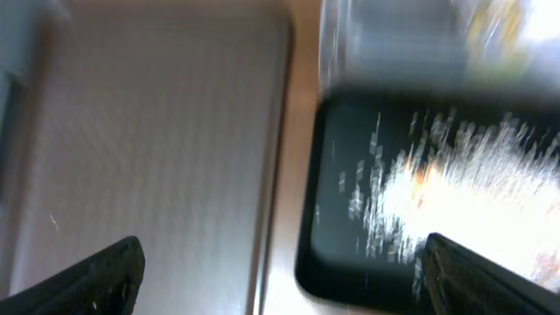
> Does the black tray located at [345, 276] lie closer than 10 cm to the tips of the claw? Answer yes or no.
no
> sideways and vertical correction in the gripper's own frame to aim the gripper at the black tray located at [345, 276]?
right 6.4 cm; down 14.5 cm
